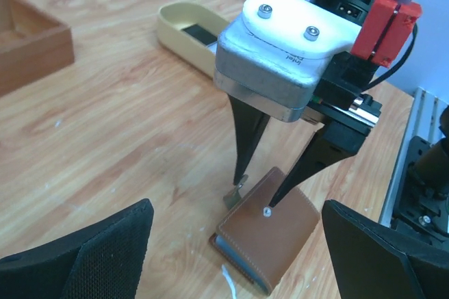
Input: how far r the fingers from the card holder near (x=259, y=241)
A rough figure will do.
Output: Around 12 cm, I'd say.
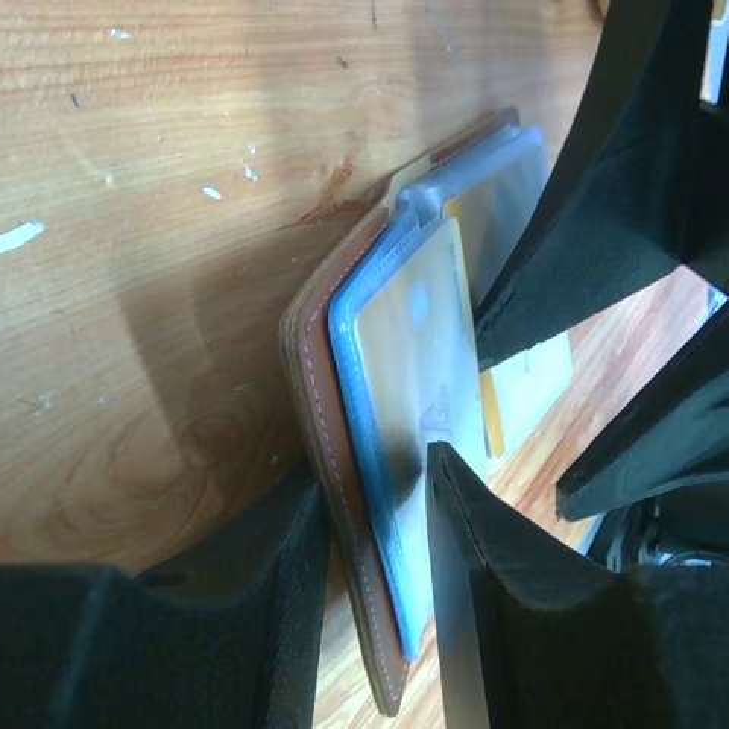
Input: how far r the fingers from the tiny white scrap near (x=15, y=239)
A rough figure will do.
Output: Around 9 cm, I'd say.
